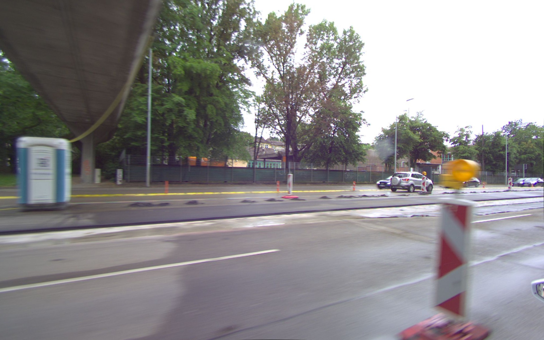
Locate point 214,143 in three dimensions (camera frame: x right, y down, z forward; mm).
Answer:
(-5581, -2556, 26115)

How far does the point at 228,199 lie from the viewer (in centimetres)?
1259

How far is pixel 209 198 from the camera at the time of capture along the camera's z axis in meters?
12.7

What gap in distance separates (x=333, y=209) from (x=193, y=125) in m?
16.6

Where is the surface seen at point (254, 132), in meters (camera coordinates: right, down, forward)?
(-2.06, -3.96, 28.87)

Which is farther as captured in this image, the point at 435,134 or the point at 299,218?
the point at 435,134

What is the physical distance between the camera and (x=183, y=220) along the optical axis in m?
8.16

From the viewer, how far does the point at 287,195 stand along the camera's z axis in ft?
49.4

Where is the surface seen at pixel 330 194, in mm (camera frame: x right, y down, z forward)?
(3264, 1238, 16023)

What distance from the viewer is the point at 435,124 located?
41096 mm

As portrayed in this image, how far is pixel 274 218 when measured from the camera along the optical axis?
8.81 meters

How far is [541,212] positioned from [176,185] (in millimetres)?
20667

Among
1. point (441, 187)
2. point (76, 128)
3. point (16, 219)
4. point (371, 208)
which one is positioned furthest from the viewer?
point (76, 128)

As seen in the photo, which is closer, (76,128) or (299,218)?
(299,218)

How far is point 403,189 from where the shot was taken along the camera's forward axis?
2168 cm

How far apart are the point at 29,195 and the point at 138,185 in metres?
12.0

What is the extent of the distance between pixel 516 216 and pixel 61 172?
15.7 m

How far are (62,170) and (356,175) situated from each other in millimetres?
32811

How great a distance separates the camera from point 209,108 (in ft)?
74.6

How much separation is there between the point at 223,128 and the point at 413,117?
31016mm

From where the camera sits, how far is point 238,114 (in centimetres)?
2506

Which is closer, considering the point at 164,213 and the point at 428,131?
the point at 164,213

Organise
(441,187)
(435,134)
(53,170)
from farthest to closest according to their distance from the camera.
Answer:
(435,134) > (441,187) > (53,170)
